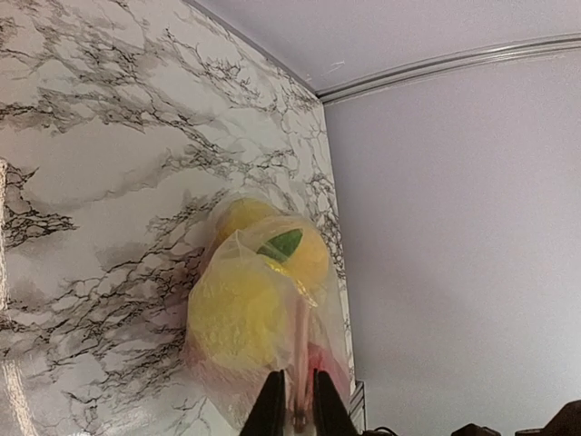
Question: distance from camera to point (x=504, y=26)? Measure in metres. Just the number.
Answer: 0.451

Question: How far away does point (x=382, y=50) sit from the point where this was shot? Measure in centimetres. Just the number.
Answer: 56.9

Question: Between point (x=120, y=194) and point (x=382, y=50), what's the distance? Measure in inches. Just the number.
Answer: 23.0

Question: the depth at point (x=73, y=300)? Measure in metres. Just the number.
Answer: 0.193

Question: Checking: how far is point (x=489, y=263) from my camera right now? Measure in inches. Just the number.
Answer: 21.9

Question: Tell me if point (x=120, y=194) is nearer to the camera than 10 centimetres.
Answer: no

